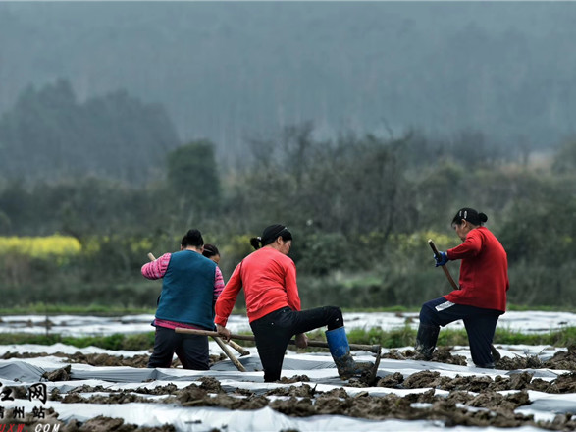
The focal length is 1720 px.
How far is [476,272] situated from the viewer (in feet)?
50.4

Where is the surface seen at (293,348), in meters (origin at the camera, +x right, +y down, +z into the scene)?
(0.07, 1.59, 20.80)

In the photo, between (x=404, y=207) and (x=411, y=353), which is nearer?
(x=411, y=353)

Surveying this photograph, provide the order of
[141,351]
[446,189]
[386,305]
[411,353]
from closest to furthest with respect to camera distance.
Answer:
[411,353], [141,351], [386,305], [446,189]

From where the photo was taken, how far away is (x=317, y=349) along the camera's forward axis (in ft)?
67.7

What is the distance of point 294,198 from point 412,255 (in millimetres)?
11083

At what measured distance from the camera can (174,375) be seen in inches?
554

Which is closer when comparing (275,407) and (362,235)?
(275,407)

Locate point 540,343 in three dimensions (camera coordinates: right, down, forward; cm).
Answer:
(296, 149, 2021)

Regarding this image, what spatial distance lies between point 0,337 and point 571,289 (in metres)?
15.5

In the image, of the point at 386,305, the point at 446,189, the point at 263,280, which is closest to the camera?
the point at 263,280

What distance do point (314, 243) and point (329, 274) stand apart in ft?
3.97

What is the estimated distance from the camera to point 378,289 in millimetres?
39257

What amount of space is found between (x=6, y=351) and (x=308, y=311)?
8303mm

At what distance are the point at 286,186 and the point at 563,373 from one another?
1715 inches

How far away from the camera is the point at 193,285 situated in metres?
15.1

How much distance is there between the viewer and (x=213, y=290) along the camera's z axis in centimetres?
1537

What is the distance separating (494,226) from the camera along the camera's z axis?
45767mm

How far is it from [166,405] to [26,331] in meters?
16.7

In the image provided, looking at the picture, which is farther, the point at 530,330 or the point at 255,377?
the point at 530,330

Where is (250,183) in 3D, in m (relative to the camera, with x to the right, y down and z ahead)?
(-1.35, -1.19, 62.25)

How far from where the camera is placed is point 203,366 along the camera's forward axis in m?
15.3

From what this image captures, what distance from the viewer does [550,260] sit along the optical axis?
4252 centimetres
